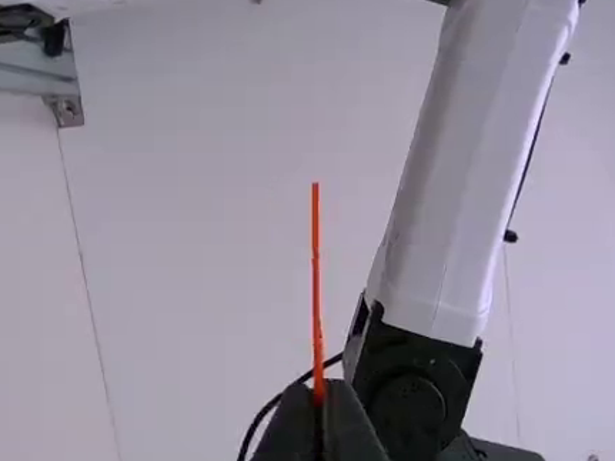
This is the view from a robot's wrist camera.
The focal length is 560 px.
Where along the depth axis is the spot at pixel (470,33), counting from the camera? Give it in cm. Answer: Close to 25.4 cm.
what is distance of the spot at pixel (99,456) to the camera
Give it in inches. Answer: 31.3 in.
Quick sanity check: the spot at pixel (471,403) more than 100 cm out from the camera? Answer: No.
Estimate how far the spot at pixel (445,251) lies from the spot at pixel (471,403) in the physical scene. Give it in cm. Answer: Around 64.7 cm, point to point.
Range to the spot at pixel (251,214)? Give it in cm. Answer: 79.0 cm or so.
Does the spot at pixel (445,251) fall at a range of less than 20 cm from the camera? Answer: No.
